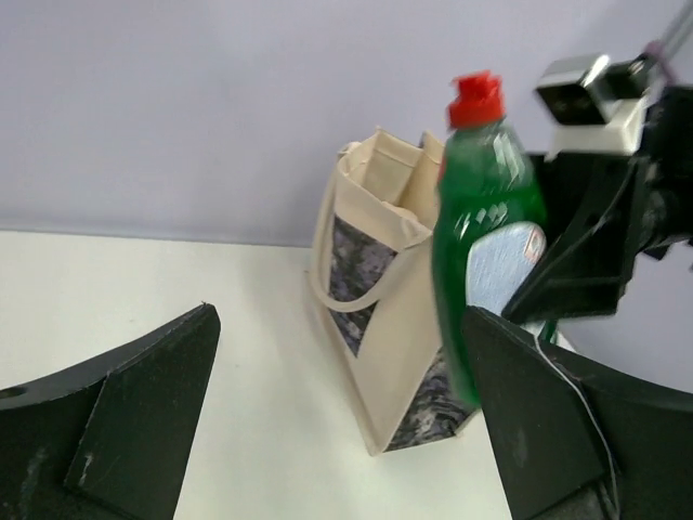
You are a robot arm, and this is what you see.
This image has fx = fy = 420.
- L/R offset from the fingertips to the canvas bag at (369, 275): right: 1.0 inches
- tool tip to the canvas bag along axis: 9.2 inches
